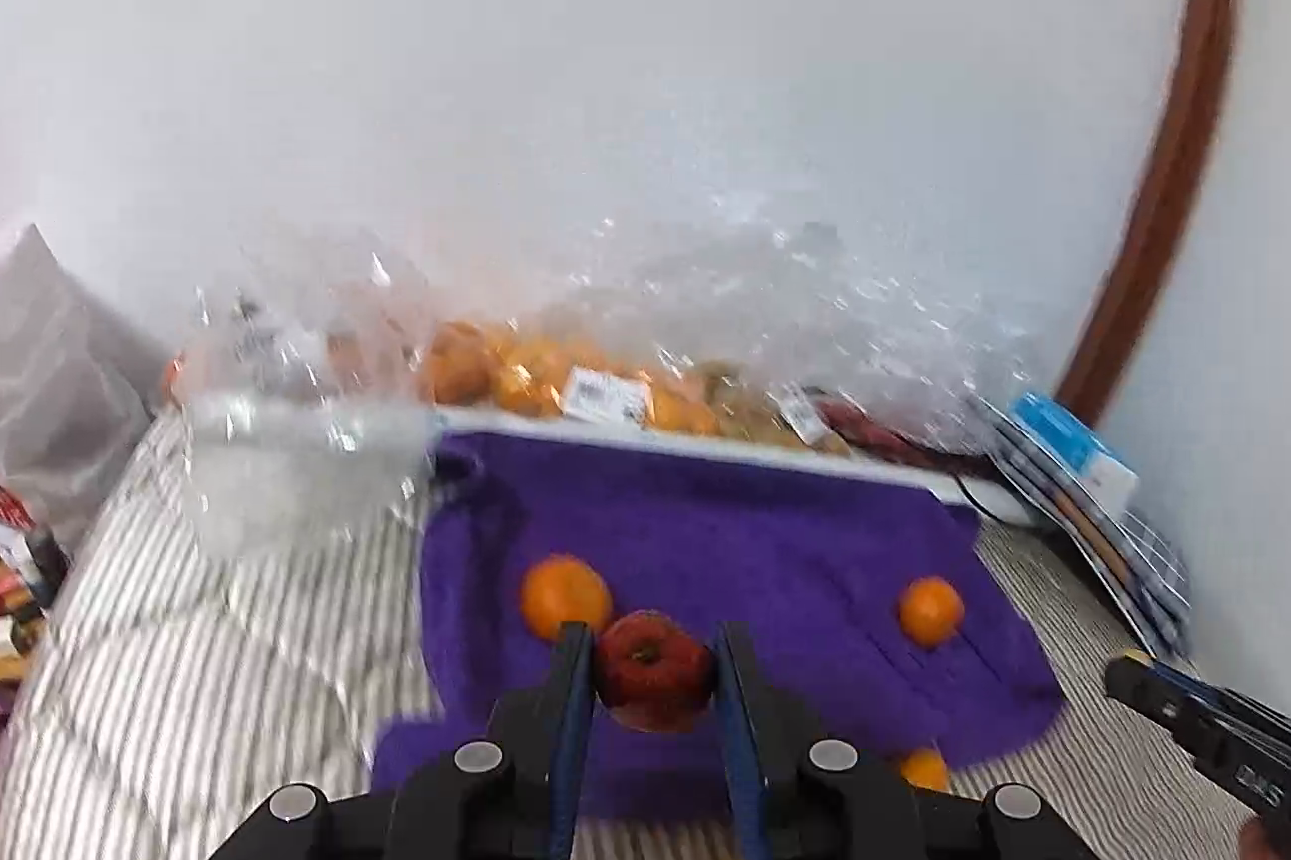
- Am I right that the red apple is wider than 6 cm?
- No.
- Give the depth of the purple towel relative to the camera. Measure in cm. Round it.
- 38 cm.
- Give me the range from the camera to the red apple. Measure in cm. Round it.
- 11 cm.
